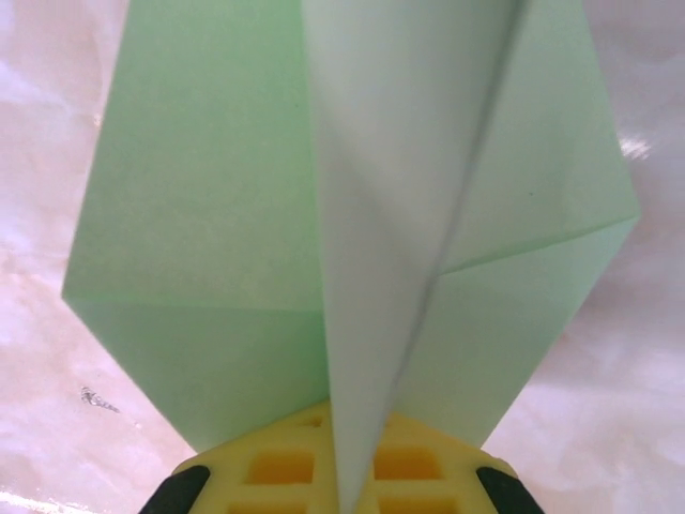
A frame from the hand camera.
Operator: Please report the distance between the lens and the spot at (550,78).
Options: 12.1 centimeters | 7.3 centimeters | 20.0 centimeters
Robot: 7.3 centimeters
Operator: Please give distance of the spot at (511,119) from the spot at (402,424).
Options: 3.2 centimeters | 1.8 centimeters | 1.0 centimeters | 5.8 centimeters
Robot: 5.8 centimeters
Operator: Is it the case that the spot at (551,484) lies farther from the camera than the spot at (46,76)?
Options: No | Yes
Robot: Yes
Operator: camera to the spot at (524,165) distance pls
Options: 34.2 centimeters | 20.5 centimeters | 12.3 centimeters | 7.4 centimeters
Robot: 7.4 centimeters
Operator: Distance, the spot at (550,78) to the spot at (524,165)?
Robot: 1.6 centimeters
